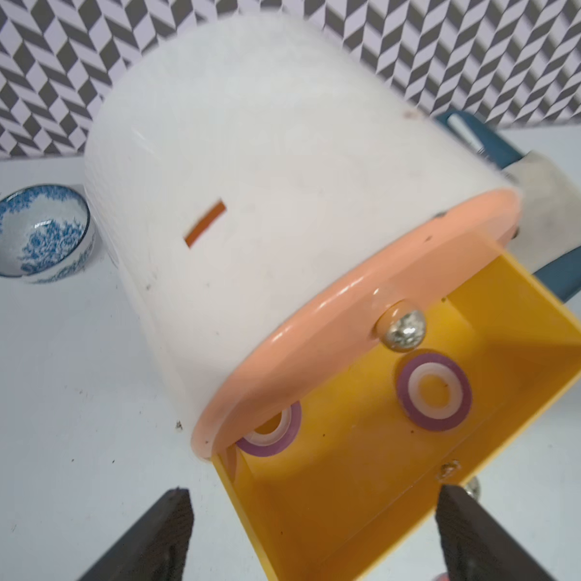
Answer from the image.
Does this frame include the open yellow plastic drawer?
Yes
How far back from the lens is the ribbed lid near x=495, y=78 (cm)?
Not in view
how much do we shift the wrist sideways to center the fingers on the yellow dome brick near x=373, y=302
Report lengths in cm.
Not in this picture
